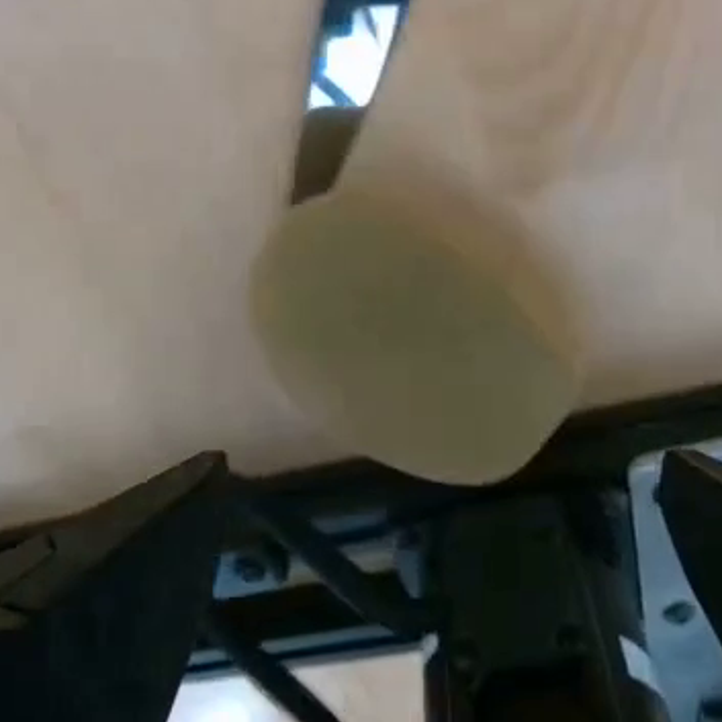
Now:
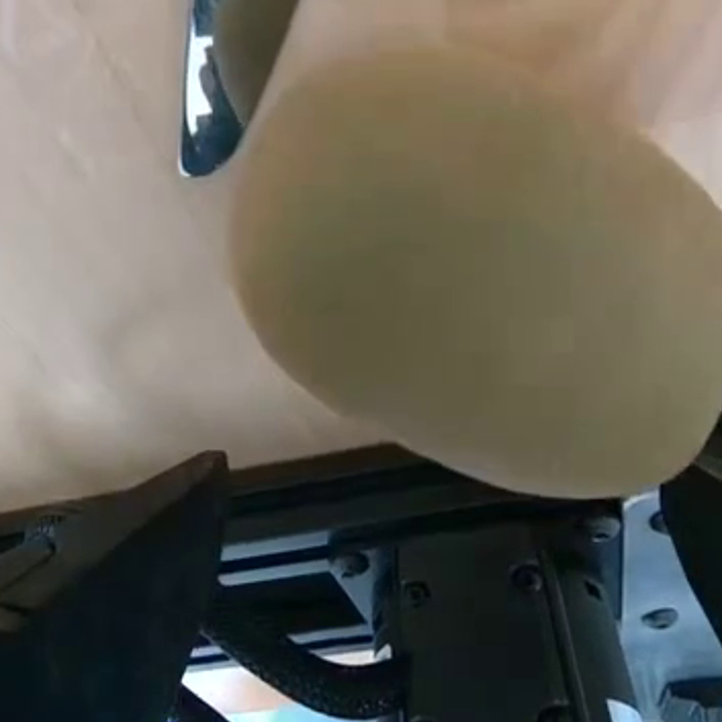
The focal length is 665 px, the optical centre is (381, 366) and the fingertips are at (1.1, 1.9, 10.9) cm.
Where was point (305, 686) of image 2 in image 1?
[367, 602]
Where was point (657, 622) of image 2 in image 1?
[677, 617]
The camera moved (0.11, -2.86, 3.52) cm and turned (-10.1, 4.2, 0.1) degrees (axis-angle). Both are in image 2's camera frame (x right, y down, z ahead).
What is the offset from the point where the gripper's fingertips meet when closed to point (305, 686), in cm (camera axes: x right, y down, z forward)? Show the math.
Match in image 1: (367, 602)
Lens distortion: small
With the camera's turn undone = (367, 602) rotated by (10.1, -4.2, -0.1) degrees = (320, 477)
Disparity in y = 477 - 686 = -209 px
Pixels from centre = 477 - 366 = 111 px
Depth = (focal length * move down - pixels from centre * move ahead) / disparity = (665 * (-2.86) - 111 * 3.52) / (-209) = (-1901.9 - 390.72) / (-209) = -2292.62 / (-209) = 11.0 cm
Right of the camera = (x - centre x) * depth / focal length = (305 - 381) * 11.0 / 665 = -1.3 cm
Down from the camera = (y - centre y) * depth / focal length = (686 - 366) * 11.0 / 665 = 5.3 cm
From the fingertips = (right, down, depth) - fingertips = (-1.3, 5.3, 11.0) - (1.1, 1.9, 10.9) = (-2.4, 3.4, 0.1) cm
Would closing now pinch that exact spot? no
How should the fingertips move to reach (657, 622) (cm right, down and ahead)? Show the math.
Match in image 1: (677, 617)
Lens distortion: small
With the camera's turn undone = (677, 617) rotated by (10.1, -4.2, -0.1) degrees = (608, 485)
Disparity in y = 485 - 622 = -137 px
Pixels from centre = 485 - 366 = 119 px
Depth = (focal length * move down - pixels from centre * move ahead) / disparity = (665 * (-2.86) - 119 * 3.52) / (-137) = (-1901.9 - 418.88) / (-137) = -2320.78 / (-137) = 16.9 cm
Right of the camera = (x - centre x) * depth / focal length = (657 - 381) * 16.9 / 665 = 7.0 cm
Down from the camera = (y - centre y) * depth / focal length = (622 - 366) * 16.9 / 665 = 6.5 cm
From the fingertips = (right, down, depth) - fingertips = (7.0, 6.5, 16.9) - (1.1, 1.9, 10.9) = (5.9, 4.6, 6.0) cm
Would closing now pinch that exact spot? no
